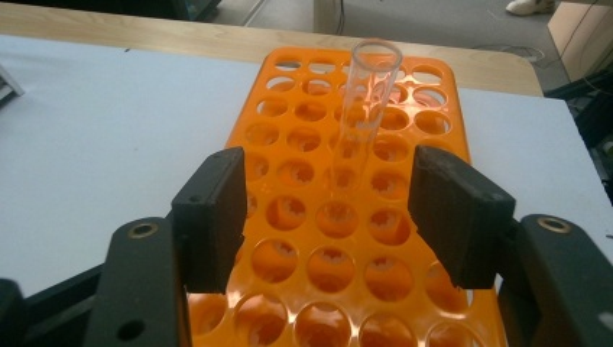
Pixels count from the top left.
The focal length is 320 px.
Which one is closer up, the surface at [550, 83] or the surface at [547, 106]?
The surface at [547, 106].
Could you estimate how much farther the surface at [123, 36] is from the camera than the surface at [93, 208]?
Estimated 0.171 metres.
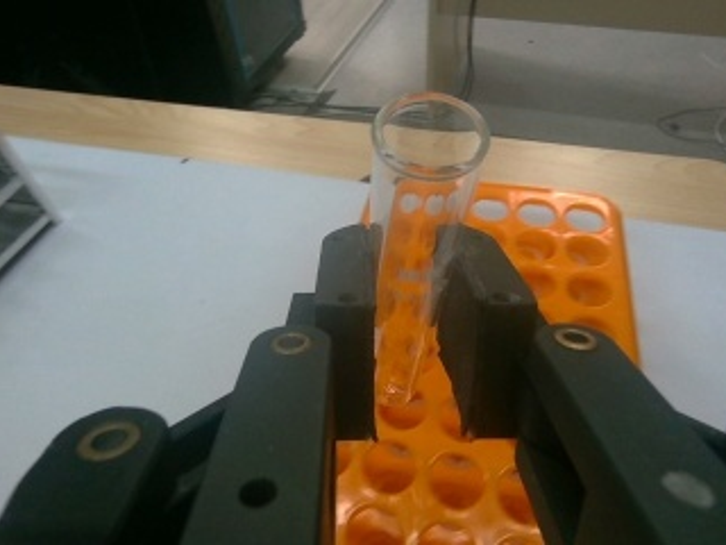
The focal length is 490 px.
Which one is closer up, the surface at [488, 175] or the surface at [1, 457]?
The surface at [1, 457].
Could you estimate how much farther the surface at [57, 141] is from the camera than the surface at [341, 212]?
Estimated 0.080 metres.
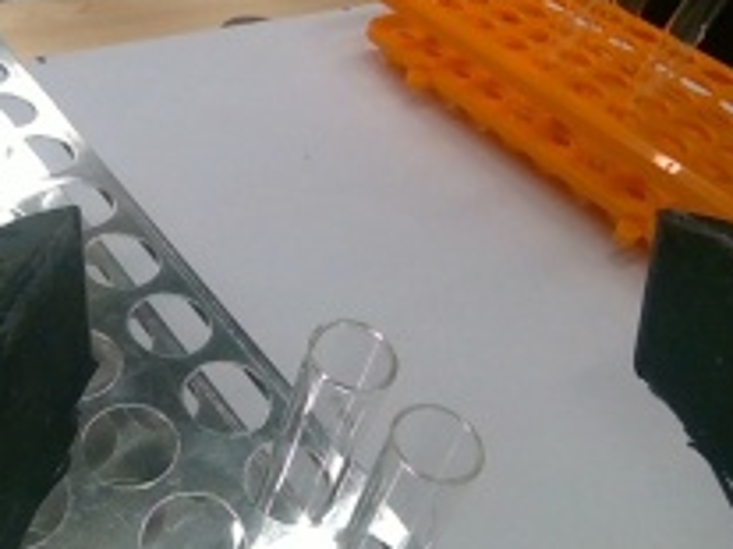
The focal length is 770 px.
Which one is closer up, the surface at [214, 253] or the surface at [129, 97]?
The surface at [214, 253].
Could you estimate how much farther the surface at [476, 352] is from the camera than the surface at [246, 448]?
Estimated 0.140 metres.
